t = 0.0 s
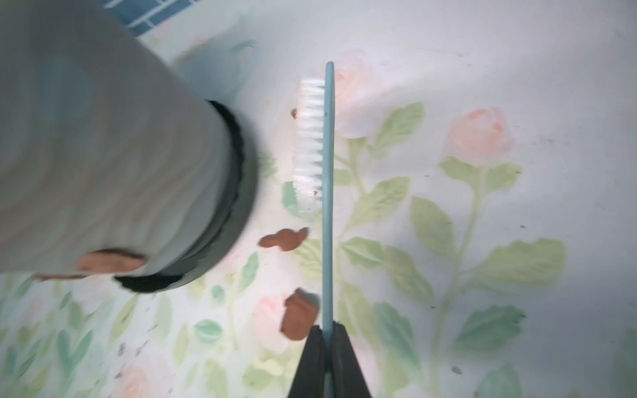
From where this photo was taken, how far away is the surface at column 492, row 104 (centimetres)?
17.9
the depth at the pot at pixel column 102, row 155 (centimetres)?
14.5
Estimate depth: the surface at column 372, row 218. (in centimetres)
18.8
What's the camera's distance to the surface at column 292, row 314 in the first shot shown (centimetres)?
18.6
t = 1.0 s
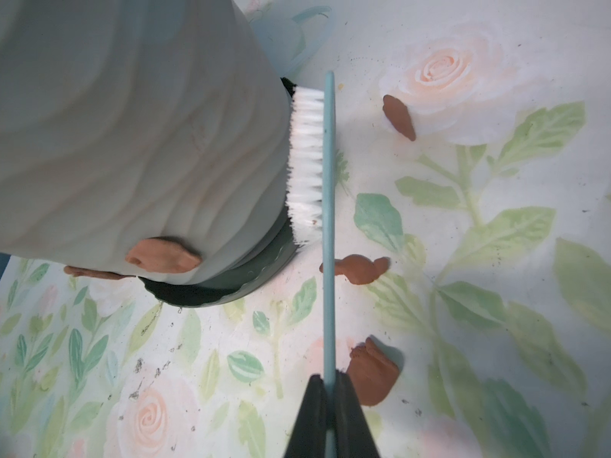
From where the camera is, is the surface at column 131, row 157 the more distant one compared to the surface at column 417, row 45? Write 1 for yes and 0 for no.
0
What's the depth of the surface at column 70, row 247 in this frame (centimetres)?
13.1
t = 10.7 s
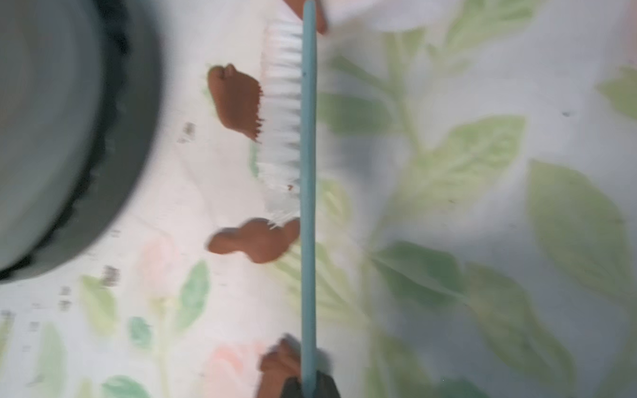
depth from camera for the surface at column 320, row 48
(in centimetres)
16.2
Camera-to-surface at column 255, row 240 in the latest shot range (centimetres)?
15.4
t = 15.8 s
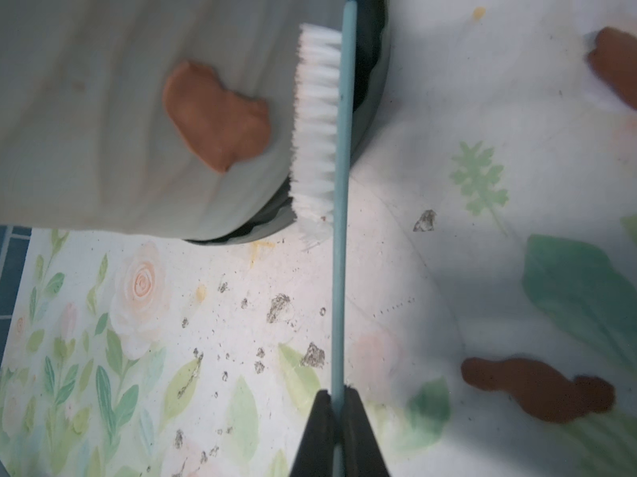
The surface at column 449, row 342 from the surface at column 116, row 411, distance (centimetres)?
28.8
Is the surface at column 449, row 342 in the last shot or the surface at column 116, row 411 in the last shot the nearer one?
surface at column 449, row 342 in the last shot
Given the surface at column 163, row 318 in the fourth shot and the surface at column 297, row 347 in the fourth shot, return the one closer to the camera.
surface at column 297, row 347 in the fourth shot
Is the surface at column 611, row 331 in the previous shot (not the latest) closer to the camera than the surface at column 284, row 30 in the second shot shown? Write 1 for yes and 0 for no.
1
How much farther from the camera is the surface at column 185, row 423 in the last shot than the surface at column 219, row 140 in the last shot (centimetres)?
8.6
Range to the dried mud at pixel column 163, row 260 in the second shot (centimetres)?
15.5
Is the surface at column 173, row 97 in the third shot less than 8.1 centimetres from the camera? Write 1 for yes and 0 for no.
0
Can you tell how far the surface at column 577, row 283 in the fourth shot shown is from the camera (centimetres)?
10.4
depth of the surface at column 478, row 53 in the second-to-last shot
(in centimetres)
13.8
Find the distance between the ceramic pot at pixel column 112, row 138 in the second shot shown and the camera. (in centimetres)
11.2
